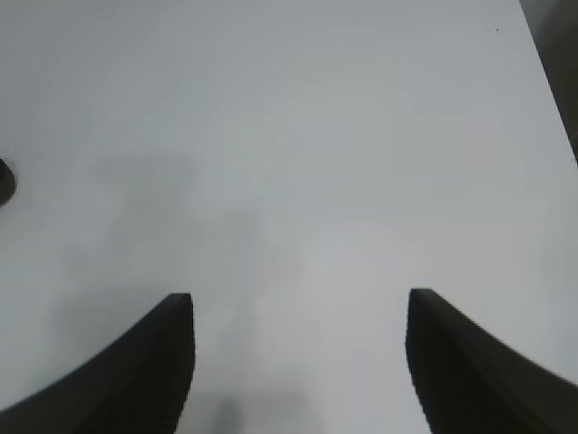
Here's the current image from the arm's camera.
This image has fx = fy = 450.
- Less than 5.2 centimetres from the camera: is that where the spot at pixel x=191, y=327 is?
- no
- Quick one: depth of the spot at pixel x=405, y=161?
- about 43.2 centimetres
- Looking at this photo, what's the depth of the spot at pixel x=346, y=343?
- about 34.4 centimetres
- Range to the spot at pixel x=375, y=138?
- about 44.7 centimetres
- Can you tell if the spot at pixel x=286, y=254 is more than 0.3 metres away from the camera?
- yes
